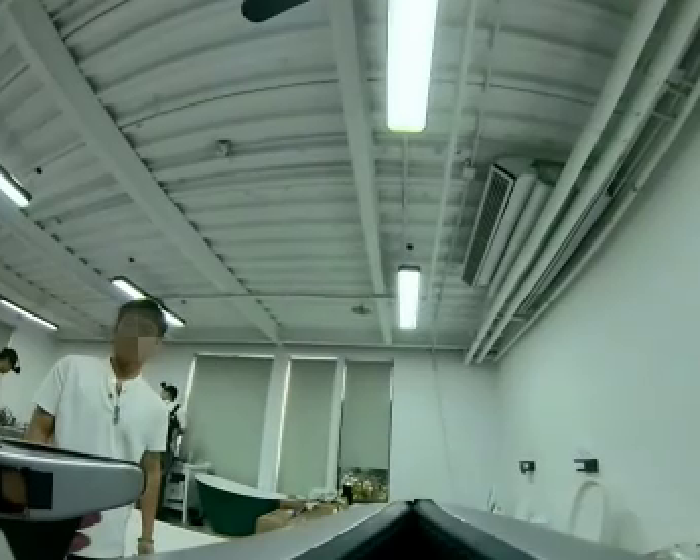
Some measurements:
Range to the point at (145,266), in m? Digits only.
3.348
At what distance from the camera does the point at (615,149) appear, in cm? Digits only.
115.4
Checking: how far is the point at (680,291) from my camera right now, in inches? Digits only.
38.1
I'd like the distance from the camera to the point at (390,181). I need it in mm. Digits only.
2136
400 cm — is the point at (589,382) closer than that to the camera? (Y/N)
Y
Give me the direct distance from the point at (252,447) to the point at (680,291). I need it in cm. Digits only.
474.9
